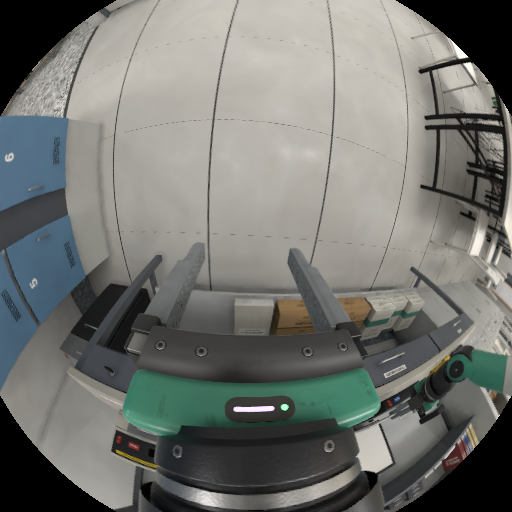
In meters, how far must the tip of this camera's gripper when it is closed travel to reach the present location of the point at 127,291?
0.76

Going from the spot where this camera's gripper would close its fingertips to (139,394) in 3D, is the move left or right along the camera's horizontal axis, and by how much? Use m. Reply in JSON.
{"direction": "left", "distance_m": 0.025}

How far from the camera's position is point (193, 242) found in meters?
0.96

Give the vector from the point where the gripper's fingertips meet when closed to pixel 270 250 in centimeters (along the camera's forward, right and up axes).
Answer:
(84.6, 9.2, 2.9)

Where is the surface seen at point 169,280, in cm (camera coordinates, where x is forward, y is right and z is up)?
(10.1, -5.4, -1.5)

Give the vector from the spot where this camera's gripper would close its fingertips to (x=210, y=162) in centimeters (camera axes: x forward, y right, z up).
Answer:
(60.9, -22.0, 46.7)

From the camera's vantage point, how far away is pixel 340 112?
66.0 cm

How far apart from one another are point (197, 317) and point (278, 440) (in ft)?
3.61

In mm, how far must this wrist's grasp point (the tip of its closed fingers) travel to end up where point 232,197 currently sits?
768

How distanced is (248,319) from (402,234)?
128.3 centimetres

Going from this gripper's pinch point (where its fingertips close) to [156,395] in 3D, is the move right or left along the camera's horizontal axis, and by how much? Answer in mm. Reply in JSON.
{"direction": "left", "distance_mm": 19}

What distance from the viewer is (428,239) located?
1.05 meters

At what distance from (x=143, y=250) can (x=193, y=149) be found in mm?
681

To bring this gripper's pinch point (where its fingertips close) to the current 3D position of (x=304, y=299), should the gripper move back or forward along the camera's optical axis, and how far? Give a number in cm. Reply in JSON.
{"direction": "back", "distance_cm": 4.8}

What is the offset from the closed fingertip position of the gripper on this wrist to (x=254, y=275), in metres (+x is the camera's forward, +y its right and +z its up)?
(0.916, -0.001, -0.124)

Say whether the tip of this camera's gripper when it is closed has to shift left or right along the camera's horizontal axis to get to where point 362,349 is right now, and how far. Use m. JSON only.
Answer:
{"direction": "right", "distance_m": 0.059}

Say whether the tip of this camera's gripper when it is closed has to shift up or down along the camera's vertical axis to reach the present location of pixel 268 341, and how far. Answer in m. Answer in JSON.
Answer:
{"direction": "down", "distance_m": 0.034}

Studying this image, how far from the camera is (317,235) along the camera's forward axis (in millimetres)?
988

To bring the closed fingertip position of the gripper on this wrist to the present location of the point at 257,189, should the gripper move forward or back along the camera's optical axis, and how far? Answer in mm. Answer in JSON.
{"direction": "forward", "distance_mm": 688}

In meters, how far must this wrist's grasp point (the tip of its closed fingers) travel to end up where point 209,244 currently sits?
0.85
